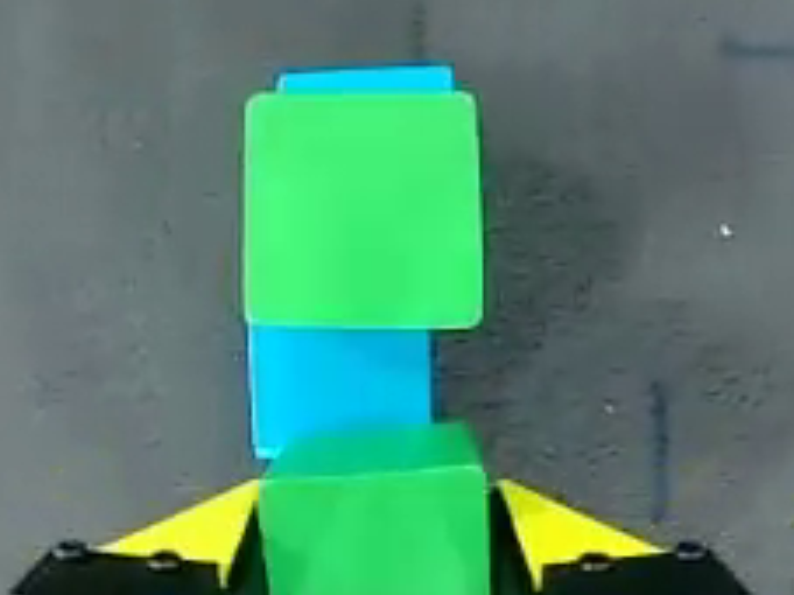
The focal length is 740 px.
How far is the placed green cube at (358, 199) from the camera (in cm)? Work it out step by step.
True size ≈ 3.0 cm
Edges: (243, 199), (480, 199)
Size in pixels = 480 − 243 = 237 px
Distance from the camera = focal length × true size ÷ size in pixels = 740 × 3.0 ÷ 237 = 9.4 cm
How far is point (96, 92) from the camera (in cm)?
15.5
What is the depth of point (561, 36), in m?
0.15
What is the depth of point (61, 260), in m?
0.15
